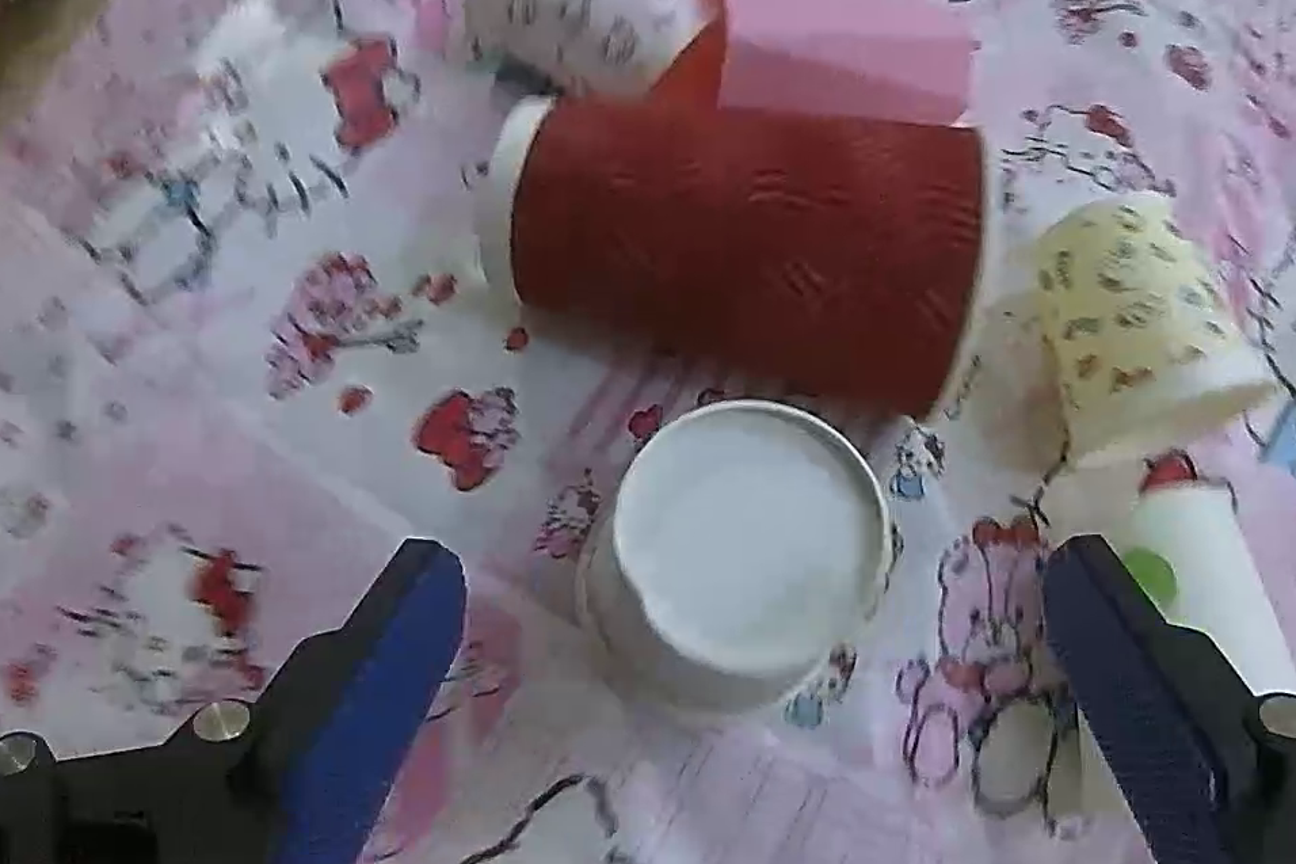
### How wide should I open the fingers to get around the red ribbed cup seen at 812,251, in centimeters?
6.5 centimeters

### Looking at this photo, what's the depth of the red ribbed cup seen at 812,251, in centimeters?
19.7 centimeters

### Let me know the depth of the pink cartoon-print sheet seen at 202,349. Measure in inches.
8.8 inches

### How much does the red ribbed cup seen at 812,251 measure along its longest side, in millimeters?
126 millimeters

